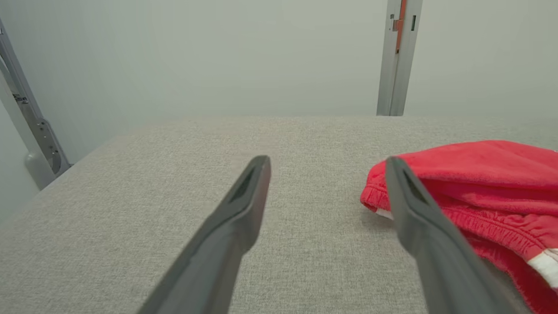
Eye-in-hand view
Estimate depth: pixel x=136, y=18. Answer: 0.73m
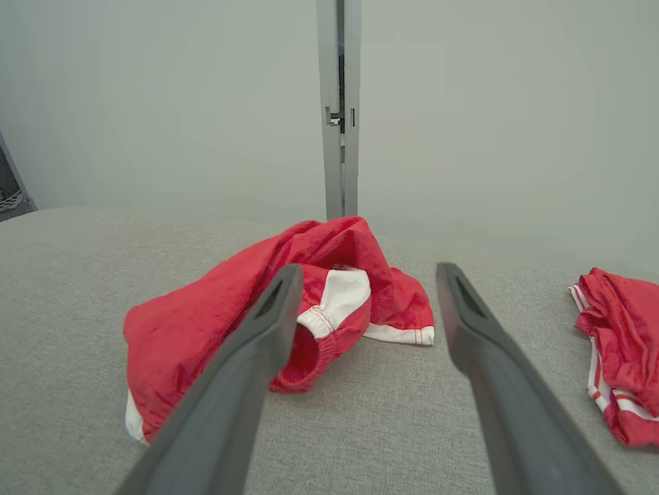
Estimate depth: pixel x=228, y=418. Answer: 0.07m
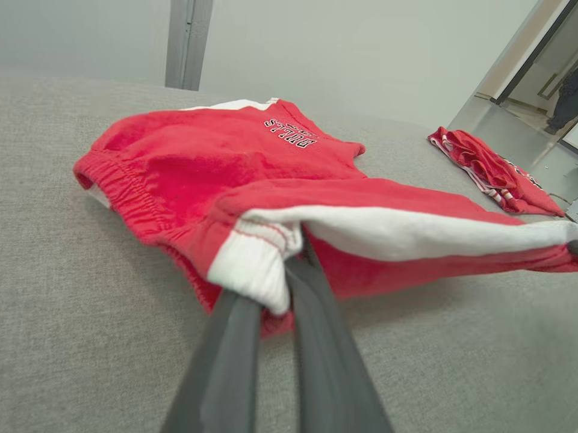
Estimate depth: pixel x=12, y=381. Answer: 0.11m
